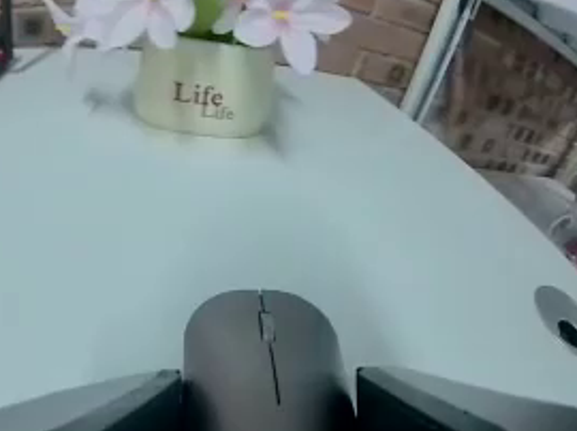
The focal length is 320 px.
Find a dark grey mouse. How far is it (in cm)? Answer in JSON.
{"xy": [266, 400], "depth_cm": 10.0}
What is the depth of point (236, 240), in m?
0.18
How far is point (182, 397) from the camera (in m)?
0.11
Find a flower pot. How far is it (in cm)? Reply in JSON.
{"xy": [212, 88], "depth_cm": 24.3}
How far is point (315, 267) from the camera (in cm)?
17.9
